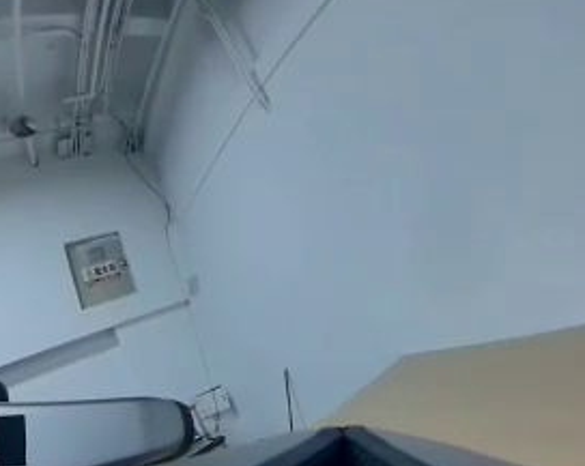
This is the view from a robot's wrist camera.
* **viewer distance to the spot at x=160, y=134:** 2.67m
* **camera range to the spot at x=340, y=162:** 1.23m
* **nearer item, the spot at x=480, y=84 vs the spot at x=89, y=342:** the spot at x=480, y=84
* **depth to the spot at x=168, y=374:** 2.46m
* **the spot at x=261, y=7 distance from viewpoint:** 1.44m
* **the spot at x=74, y=121 depth from viewpoint:** 2.37m
* **the spot at x=89, y=342–the spot at x=160, y=134 distance:** 1.76m
